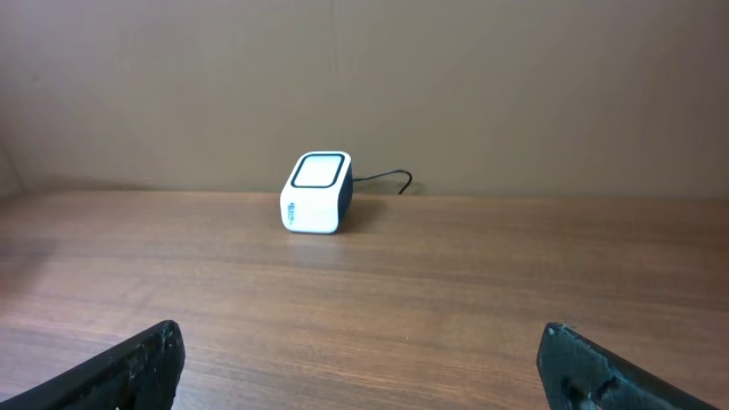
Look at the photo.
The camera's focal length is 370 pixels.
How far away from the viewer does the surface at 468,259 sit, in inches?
17.6
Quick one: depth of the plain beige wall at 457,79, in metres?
0.547
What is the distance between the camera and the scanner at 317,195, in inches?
20.6
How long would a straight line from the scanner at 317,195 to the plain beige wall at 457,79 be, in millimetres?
269
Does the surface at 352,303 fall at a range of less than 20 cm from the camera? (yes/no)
No.
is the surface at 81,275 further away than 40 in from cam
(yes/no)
No.
